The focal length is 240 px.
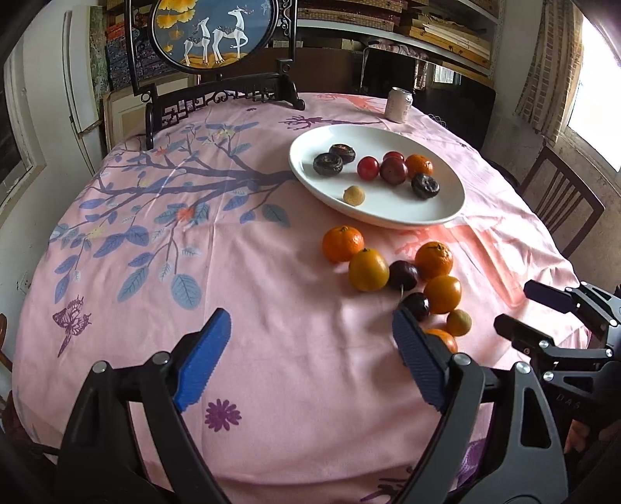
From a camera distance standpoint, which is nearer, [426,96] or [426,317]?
[426,317]

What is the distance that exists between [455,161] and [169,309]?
540 millimetres

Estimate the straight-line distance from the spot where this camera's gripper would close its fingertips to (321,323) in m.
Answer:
0.062

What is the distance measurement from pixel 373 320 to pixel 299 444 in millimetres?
117

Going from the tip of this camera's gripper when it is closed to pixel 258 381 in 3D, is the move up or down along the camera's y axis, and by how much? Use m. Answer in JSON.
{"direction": "down", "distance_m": 0.063}

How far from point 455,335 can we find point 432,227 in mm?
147

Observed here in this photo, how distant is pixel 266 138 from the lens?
1.258 feet

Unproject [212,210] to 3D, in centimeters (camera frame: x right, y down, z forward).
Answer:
(-11.4, -4.2, 26.2)

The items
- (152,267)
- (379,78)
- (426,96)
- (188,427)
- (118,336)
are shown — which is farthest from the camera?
(426,96)

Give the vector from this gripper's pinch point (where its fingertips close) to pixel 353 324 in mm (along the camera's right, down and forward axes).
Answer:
(35, 30, 55)

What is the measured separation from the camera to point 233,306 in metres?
0.188

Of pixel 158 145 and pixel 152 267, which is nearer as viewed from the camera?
pixel 152 267

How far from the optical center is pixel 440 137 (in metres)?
0.483

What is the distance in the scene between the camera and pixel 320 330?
181 millimetres

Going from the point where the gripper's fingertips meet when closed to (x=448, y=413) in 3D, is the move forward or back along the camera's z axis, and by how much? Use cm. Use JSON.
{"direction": "back", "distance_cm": 8.5}

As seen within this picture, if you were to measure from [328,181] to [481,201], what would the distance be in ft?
0.880

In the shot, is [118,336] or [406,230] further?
[406,230]

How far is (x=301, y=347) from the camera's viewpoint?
0.559 ft

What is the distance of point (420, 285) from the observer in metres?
0.212

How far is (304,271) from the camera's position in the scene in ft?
0.714

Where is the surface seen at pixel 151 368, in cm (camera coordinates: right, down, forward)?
(-5.5, 4.3, 6.1)

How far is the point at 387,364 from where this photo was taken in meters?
0.163

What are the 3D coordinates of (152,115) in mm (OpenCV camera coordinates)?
(-338, -279, 371)

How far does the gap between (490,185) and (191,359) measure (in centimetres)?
51.4

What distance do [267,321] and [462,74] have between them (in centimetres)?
166.9

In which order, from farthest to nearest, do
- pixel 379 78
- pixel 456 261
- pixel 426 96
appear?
pixel 426 96, pixel 379 78, pixel 456 261

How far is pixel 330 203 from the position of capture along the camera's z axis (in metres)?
0.242
